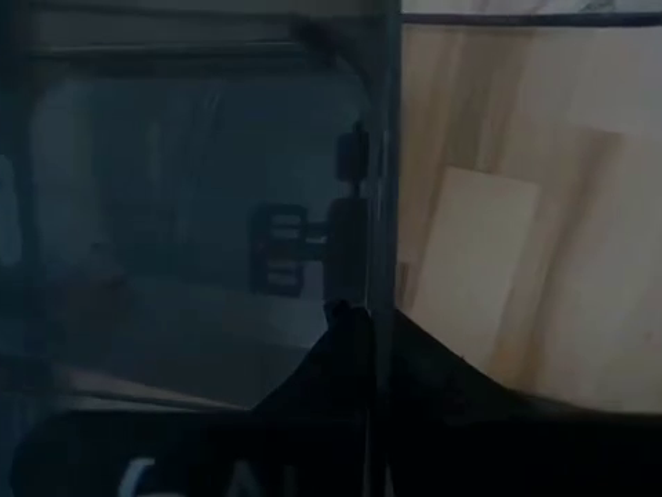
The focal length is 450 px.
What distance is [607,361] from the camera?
0.669ft

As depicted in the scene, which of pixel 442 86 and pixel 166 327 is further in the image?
pixel 166 327

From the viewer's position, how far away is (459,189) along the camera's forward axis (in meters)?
0.20

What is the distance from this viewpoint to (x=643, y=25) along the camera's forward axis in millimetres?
159

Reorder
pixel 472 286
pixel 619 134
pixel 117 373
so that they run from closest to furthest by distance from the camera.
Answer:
pixel 619 134 → pixel 472 286 → pixel 117 373

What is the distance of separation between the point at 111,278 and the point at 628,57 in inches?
10.13

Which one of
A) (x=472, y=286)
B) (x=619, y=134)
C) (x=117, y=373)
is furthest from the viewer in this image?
(x=117, y=373)

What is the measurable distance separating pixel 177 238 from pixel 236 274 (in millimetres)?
36

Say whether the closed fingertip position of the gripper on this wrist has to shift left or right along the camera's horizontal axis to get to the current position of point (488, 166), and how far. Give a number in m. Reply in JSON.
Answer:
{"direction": "right", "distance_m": 0.056}

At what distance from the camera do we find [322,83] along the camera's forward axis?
0.19 metres

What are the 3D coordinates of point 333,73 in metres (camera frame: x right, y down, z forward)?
(0.001, -0.075, 0.192)

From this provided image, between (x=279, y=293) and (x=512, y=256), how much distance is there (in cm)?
11.3

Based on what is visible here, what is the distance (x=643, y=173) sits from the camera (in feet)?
0.57

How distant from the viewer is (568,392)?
8.45 inches

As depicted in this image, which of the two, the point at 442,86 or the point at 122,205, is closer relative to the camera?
the point at 442,86

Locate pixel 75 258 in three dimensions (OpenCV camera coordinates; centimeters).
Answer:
(-13.8, 0.6, 24.1)

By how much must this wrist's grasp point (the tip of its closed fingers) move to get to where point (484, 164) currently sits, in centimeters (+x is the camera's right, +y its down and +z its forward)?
(5.4, -5.6, 8.1)

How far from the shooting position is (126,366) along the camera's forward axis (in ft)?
0.83

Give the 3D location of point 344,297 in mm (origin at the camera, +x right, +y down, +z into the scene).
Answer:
(6, 24, 221)

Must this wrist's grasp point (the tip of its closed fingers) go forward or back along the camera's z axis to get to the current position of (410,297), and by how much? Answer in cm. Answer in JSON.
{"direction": "forward", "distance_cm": 11.1}

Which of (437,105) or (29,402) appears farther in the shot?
(29,402)

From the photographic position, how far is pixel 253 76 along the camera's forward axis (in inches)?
7.83

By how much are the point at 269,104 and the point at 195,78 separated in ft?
0.12

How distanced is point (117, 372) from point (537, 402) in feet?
0.75

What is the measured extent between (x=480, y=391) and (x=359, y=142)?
0.15 metres

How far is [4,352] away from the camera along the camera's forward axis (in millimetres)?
260

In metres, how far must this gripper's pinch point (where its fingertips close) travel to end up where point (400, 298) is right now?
0.12
